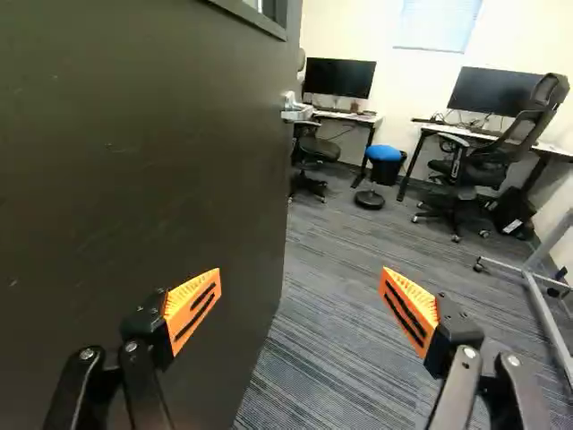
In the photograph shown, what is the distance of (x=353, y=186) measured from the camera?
2.613 meters

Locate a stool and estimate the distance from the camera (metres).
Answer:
(383, 153), 1.875 metres

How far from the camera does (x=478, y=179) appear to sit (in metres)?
1.656

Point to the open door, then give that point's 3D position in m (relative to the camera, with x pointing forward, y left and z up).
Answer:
(153, 162), at (0.206, 0.136, 0.059)

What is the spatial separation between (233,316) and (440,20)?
3117 millimetres

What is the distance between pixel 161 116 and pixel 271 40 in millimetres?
315

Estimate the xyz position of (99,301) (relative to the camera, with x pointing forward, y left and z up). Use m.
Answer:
(0.185, 0.171, -0.068)

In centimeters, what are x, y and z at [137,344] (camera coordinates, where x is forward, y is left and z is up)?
(10.4, 7.7, -5.9)

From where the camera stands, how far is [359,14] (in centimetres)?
228.8

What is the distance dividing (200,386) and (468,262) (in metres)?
1.933

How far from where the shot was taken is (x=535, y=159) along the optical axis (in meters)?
2.075

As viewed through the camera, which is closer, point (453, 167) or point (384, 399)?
point (384, 399)

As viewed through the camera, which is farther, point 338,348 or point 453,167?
point 453,167

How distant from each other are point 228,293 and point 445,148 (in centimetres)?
270.0

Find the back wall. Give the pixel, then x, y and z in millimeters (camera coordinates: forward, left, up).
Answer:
(394,81), at (2397, -1134, 1619)

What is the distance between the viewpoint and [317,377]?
926 mm

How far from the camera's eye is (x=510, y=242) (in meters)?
1.886

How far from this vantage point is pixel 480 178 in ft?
5.416

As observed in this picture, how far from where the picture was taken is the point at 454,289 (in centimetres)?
139.1

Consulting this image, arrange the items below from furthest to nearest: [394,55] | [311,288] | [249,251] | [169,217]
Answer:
[394,55], [311,288], [249,251], [169,217]
